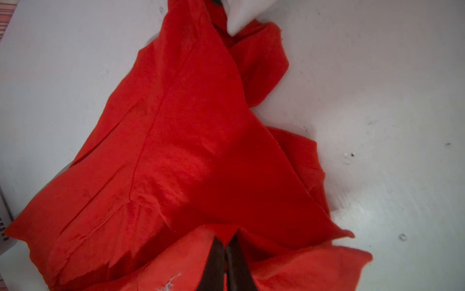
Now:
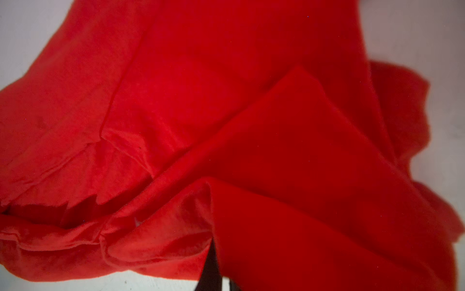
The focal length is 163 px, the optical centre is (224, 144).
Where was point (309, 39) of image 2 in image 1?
[242, 126]
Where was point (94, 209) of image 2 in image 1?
[134, 249]
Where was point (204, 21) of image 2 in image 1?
[181, 126]
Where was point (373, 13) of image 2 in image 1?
[277, 101]
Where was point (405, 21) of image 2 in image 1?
[295, 103]
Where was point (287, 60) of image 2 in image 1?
[232, 140]
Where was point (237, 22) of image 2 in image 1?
[200, 124]
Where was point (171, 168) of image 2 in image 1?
[179, 214]
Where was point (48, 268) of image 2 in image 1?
out of view
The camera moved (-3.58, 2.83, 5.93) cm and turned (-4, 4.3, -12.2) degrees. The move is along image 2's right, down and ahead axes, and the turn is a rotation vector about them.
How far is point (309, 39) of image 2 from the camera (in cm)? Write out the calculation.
Match in image 1: (242, 126)
Lens distortion: small, but non-square pixels can throw off triangulation
Estimated depth ≈ 8.5 cm
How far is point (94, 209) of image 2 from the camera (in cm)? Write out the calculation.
Match in image 1: (134, 249)
Lens distortion: small, but non-square pixels can throw off triangulation
Estimated depth ≈ 15.9 cm
